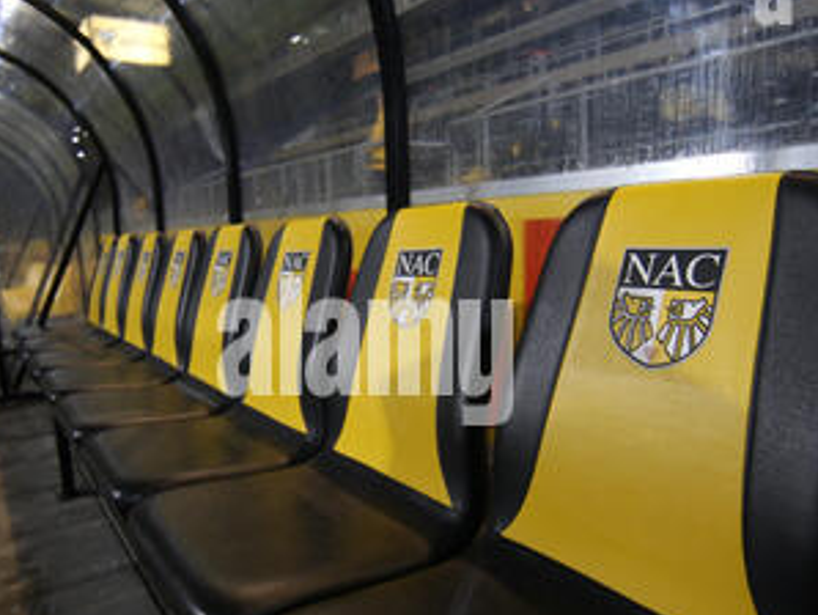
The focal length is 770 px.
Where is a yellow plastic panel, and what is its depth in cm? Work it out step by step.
Pixel: (662, 418)
Edges: (646, 605), (679, 188)
Size in the image = √((679 - 646)² + (605 - 188)²) = 418 px
True size ≈ 43.7 cm
Distance from the camera = focal length · true size / size in the image = 770 · 43.7 / 418 = 80.5 cm
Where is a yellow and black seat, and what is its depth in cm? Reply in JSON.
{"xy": [632, 509], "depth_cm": 81.3}
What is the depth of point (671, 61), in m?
1.07
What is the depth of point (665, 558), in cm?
78.5
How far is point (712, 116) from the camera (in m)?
1.04
